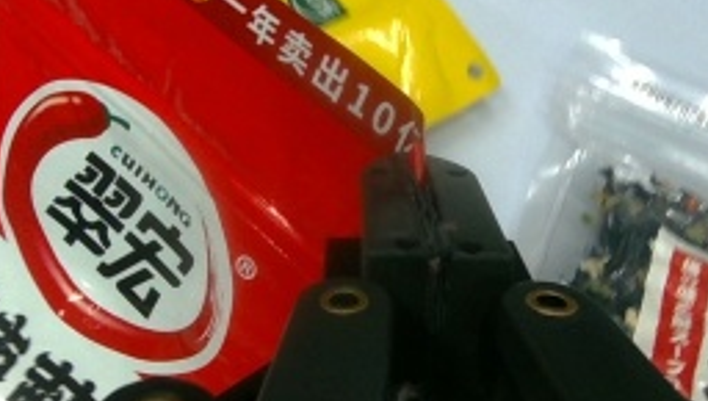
1. Am I right that the spot at pixel column 438, row 20 is closer to the camera than the spot at pixel column 405, row 371, or not?
Nope.
2. Give me the range from the camera to the spot at pixel column 590, row 308.
About 7.1 cm.
3. I'm trying to figure out if the spot at pixel column 374, row 31 or the spot at pixel column 98, row 336 is closer to the camera. Which?
The spot at pixel column 98, row 336.
4. Estimate depth: the spot at pixel column 327, row 6.
About 24.4 cm.
5. What's the distance to the spot at pixel column 501, row 280 from the camera position?
About 7.8 cm.
6. Report the point-to-point distance between the spot at pixel column 327, row 6 and the spot at pixel column 501, row 280.
About 19.0 cm.
7. What is the direct line distance between the spot at pixel column 590, row 308 and the spot at pixel column 98, row 336?
About 14.5 cm.
8. distance from the spot at pixel column 438, row 20 to the spot at pixel column 374, row 31?
About 2.6 cm.
